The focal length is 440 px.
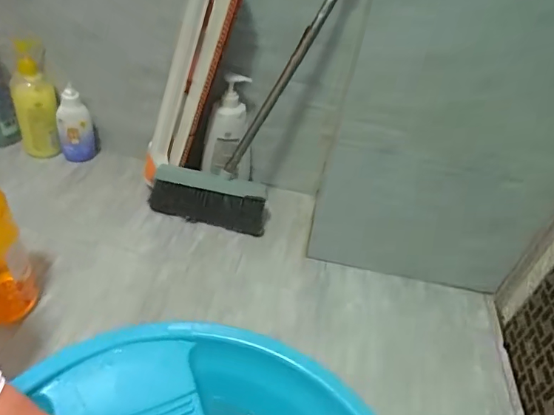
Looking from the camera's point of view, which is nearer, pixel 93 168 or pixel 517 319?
pixel 517 319

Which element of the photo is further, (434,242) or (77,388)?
(434,242)

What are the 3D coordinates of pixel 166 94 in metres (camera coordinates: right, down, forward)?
(-0.232, -0.238, 0.906)

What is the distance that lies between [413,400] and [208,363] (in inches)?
13.05

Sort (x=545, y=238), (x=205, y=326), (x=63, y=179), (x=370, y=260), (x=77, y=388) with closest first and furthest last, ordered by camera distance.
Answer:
(x=77, y=388)
(x=205, y=326)
(x=545, y=238)
(x=370, y=260)
(x=63, y=179)

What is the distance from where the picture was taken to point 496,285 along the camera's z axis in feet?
2.682

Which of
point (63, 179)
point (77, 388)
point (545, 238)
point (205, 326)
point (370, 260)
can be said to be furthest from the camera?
point (63, 179)

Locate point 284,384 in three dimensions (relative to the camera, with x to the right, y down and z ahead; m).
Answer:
(0.008, 0.212, 0.525)

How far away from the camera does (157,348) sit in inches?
20.28

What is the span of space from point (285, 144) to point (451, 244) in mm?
404

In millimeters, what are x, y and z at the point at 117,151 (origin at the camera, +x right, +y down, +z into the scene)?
(-386, -137, 1034)

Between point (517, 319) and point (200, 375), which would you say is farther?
point (517, 319)

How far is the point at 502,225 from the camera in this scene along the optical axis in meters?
0.745

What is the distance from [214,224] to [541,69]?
610 millimetres

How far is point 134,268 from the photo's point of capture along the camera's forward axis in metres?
0.777

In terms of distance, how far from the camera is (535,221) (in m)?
0.723

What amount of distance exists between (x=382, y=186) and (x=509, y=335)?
1.096ft

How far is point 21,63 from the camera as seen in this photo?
0.917 meters

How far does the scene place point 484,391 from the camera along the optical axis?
0.686 metres

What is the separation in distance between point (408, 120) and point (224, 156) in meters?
0.417

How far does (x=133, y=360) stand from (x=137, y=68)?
0.650 meters

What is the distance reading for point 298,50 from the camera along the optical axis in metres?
0.748

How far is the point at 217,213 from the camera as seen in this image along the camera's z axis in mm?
891
